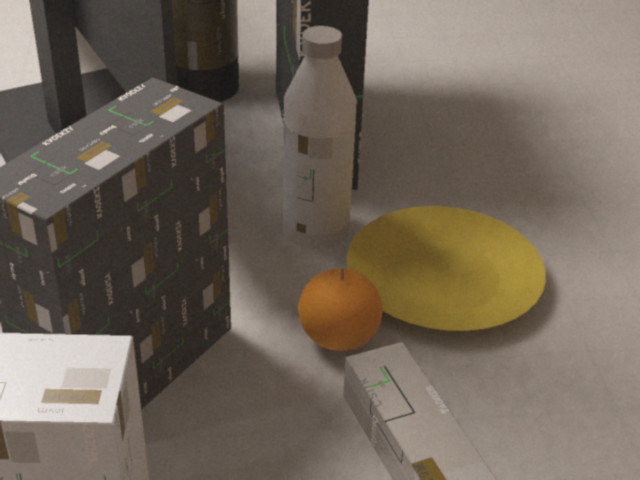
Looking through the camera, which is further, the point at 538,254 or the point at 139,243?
the point at 538,254

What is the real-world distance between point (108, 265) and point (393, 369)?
0.21 metres

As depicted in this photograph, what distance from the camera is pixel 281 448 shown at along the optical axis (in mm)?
698

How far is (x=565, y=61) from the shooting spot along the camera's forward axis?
3.822 feet

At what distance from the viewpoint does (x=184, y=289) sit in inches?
28.07

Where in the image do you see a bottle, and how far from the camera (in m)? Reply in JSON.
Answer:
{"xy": [318, 145], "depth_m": 0.812}

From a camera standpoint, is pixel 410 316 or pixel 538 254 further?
pixel 538 254

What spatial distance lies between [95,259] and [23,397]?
0.410 ft

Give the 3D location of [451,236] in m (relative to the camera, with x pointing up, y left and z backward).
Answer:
(0.003, -0.114, -0.884)

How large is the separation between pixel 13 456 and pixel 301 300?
0.959ft

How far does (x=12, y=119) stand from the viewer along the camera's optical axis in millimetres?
1012

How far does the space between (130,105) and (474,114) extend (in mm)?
492

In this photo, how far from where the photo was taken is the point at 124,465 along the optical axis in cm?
53.2

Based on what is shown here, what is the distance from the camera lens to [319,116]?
2.614ft

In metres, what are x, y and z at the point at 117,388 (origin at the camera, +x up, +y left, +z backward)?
(-0.075, 0.102, -0.516)

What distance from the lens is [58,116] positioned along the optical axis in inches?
37.72

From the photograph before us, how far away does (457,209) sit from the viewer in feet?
2.95

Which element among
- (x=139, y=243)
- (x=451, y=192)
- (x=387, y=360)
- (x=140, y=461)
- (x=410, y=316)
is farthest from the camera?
(x=451, y=192)
